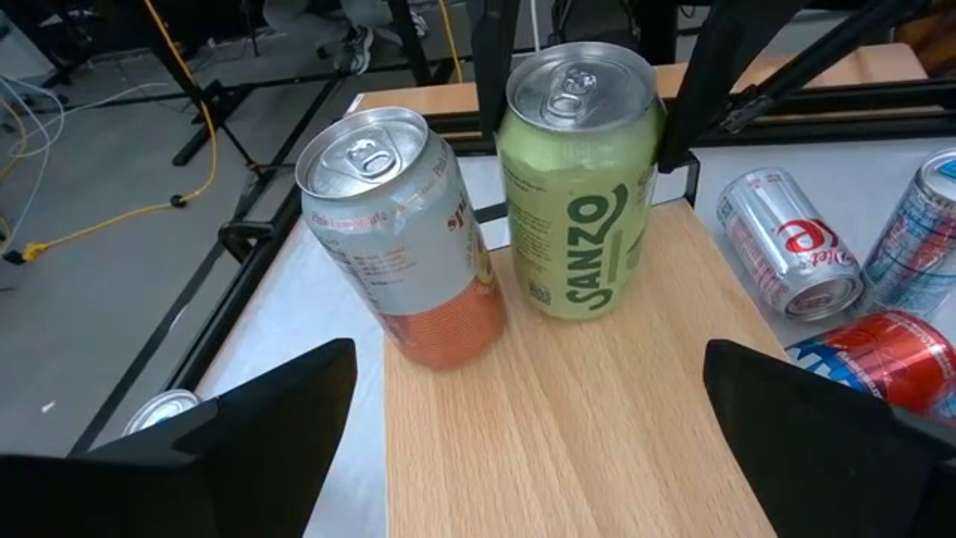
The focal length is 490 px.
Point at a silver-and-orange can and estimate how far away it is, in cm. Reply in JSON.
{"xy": [405, 241], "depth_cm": 18.2}
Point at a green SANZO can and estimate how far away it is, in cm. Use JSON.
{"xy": [575, 180], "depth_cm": 18.0}
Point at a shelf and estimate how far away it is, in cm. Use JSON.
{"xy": [531, 435], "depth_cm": 22.6}
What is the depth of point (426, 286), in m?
0.202
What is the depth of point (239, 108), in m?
2.812
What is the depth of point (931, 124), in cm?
46.1
